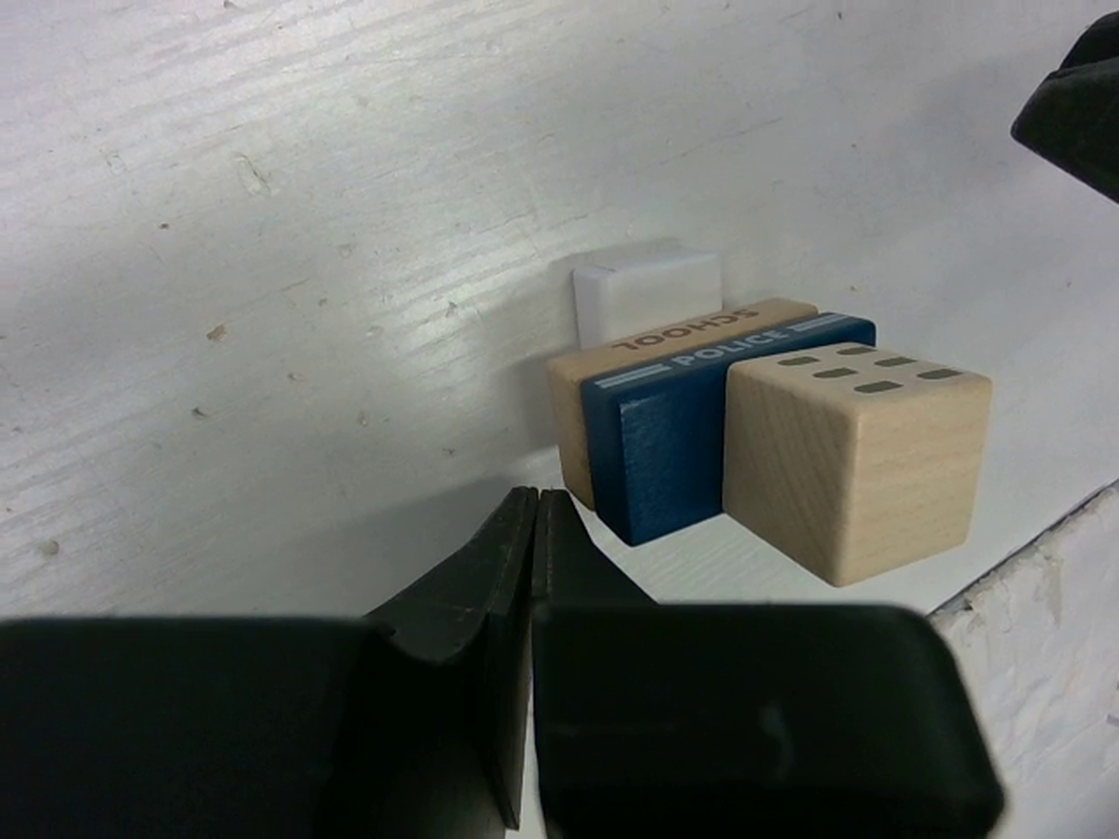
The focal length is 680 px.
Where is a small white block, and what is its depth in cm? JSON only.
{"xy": [626, 298], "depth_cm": 13.6}
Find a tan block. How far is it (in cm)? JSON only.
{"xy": [569, 371], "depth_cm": 12.7}
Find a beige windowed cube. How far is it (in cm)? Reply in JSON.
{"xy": [852, 455], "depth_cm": 9.6}
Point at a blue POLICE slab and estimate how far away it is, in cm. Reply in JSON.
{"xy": [654, 411], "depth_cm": 11.5}
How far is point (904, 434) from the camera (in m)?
0.098
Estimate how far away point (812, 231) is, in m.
0.168
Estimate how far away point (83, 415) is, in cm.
11.7
